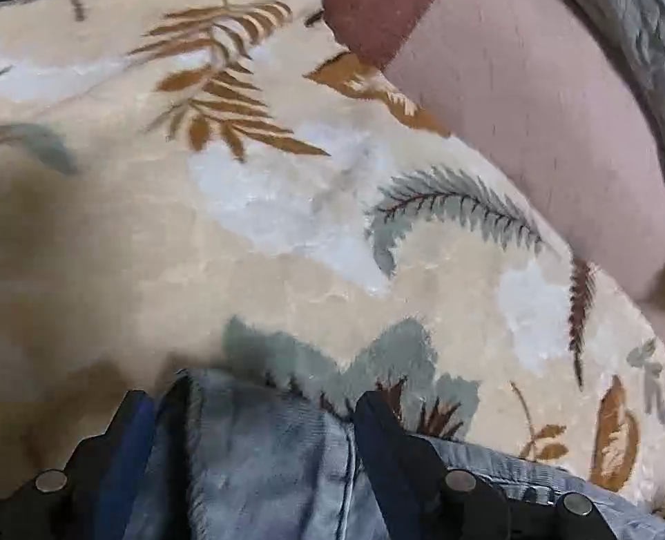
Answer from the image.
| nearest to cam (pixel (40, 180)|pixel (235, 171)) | pixel (40, 180) |
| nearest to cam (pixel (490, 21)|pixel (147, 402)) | pixel (147, 402) |
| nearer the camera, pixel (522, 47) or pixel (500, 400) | pixel (500, 400) |
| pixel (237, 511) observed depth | 11.8cm |
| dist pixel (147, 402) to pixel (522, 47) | 38.3cm |
